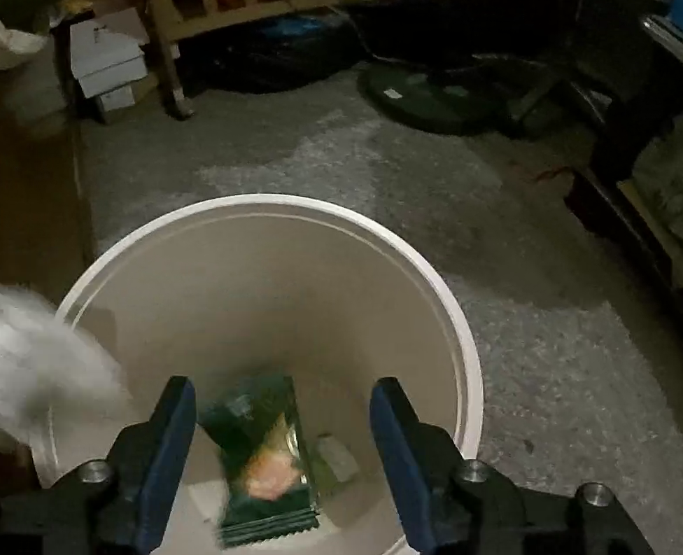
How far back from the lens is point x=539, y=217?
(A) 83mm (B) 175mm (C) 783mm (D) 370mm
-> C
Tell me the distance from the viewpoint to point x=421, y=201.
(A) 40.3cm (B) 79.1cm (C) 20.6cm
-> B
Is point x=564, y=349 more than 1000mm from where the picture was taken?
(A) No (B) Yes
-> A
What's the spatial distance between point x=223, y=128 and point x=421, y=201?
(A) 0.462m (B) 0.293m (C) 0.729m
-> A
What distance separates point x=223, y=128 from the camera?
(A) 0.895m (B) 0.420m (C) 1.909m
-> A
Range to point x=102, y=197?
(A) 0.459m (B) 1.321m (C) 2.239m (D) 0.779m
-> D
